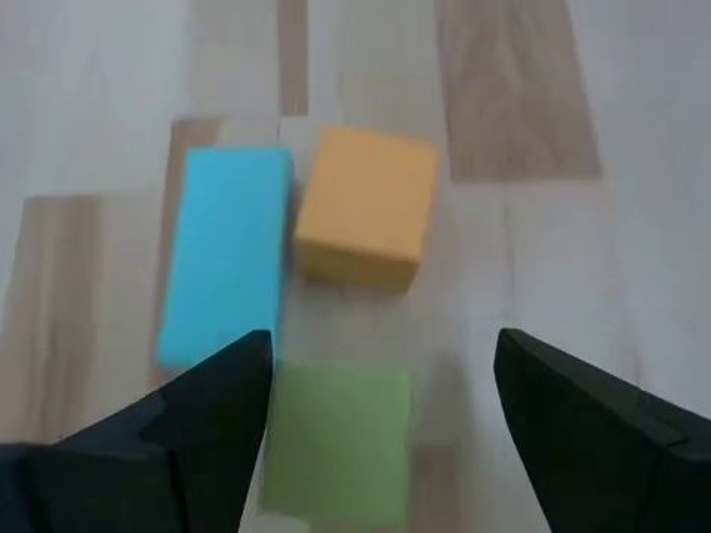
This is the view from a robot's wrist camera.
Toward the blue bar, the green cube @ 338,441 must move in the image in this vertical direction: up.
To get the orange cube @ 366,200 to the position of the blue bar @ 224,247, move it in camera terms 3.6 cm left, 1.1 cm down and 1.1 cm forward.
Relative to the green cube @ 338,441, the blue bar is on the left in the image.
